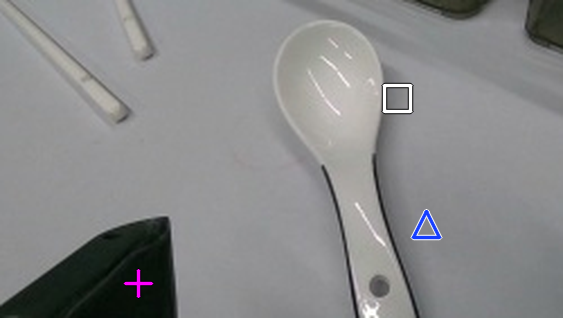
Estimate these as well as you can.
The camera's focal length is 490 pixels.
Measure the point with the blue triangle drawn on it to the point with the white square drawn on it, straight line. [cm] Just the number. 6.3
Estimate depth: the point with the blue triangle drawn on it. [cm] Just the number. 15.3
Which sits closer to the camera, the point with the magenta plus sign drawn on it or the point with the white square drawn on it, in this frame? point with the magenta plus sign drawn on it
